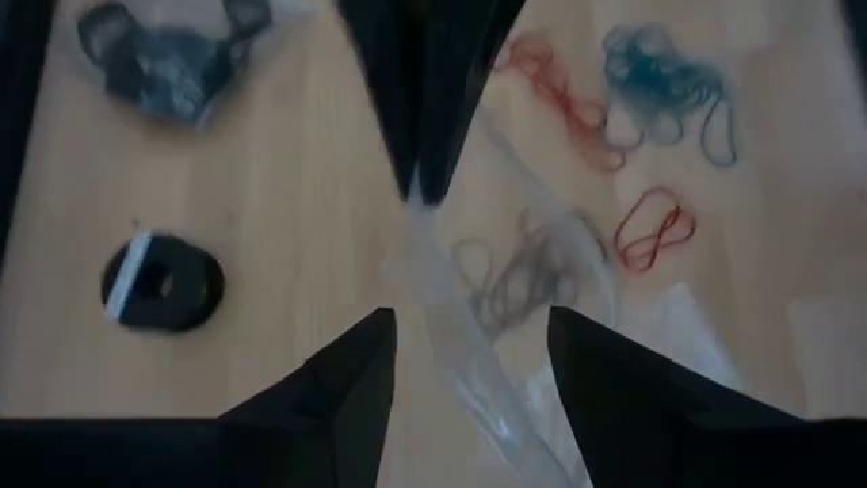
What's the lateral misalignment of the small black disc at pixel (161, 282) relative to the jaws (millimeters)? No need to be exact. Don't use digits. left: two hundred millimetres
How far from the camera would you say the small black disc at pixel (161, 282) is (millimeters)? No need to be exact. Don't use digits. three hundred millimetres
